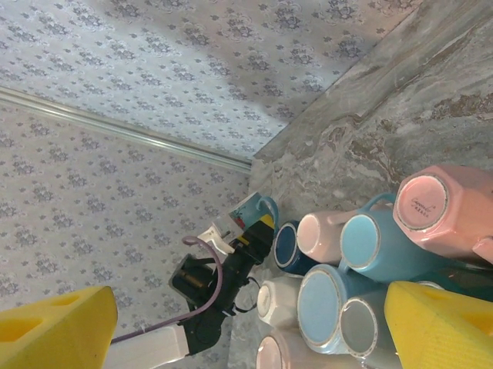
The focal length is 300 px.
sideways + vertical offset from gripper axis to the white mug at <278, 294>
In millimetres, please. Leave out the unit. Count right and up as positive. 43, -248
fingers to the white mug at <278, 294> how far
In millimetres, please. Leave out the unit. 353
